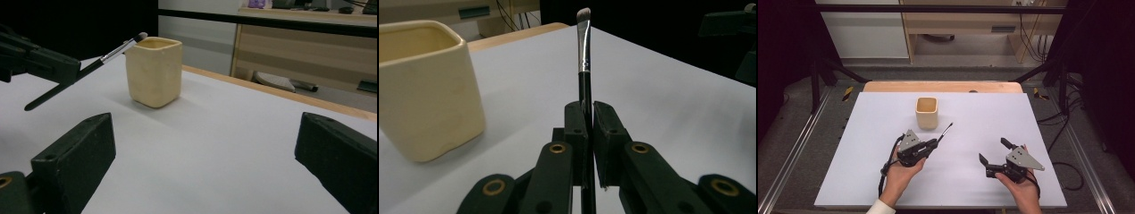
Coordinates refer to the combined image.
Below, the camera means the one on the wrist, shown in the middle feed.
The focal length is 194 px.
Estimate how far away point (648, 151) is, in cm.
6.9
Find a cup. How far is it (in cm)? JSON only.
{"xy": [423, 89], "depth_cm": 14.9}
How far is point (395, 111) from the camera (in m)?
0.144
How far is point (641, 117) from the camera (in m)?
0.276
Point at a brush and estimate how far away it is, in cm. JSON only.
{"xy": [583, 58], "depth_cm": 10.2}
